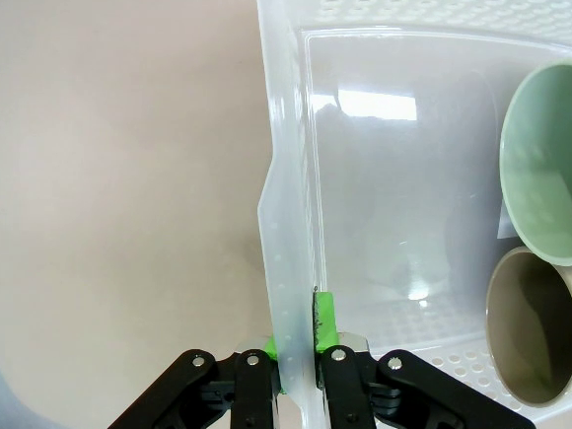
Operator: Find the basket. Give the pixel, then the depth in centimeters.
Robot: (288, 176), 11.0 centimeters
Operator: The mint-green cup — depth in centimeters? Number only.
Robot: 16.1
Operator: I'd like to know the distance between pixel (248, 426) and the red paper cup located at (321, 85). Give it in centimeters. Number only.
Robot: red paper cup not visible
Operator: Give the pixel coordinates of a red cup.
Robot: red cup not found
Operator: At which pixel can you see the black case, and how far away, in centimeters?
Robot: not in view
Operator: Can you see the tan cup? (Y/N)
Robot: Y
